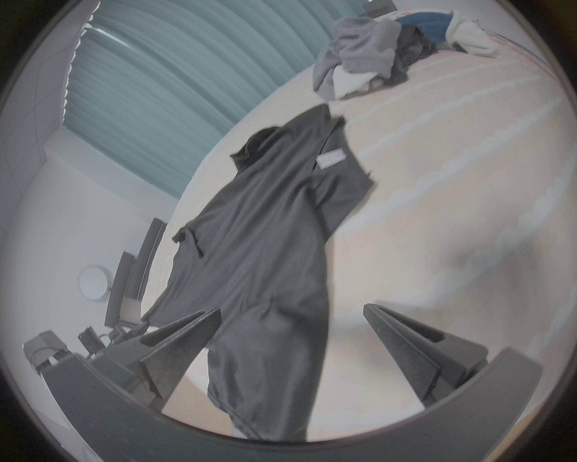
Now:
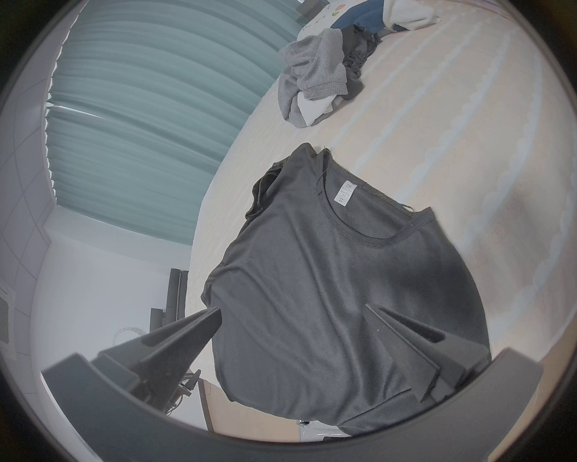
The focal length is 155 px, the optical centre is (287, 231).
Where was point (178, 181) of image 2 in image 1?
[186, 132]
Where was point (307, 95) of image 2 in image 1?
[347, 65]
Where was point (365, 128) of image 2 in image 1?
[400, 112]
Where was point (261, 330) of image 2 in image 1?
[212, 300]
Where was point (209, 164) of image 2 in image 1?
[223, 123]
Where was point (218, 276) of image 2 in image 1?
[193, 229]
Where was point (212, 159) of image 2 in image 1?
[227, 120]
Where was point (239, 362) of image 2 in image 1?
hidden
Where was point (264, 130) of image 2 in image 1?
[288, 99]
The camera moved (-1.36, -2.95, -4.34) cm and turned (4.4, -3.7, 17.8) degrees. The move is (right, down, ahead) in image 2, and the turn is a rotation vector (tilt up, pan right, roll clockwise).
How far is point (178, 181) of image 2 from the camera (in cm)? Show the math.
In image 1: (186, 132)
Lens distortion: too large to triangulate
Depth ~ 151.8 cm
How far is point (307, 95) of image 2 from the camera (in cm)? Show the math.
In image 1: (347, 65)
Lens distortion: too large to triangulate
Depth ~ 23.2 cm
